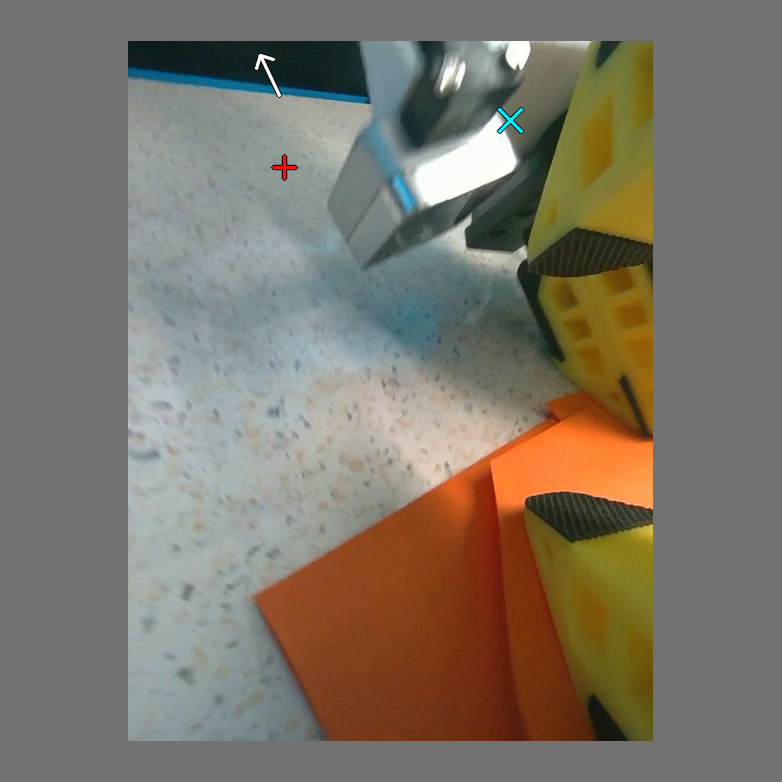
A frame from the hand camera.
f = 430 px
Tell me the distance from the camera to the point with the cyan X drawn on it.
12.2 cm.

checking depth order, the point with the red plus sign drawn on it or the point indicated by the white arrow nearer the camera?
The point with the red plus sign drawn on it.

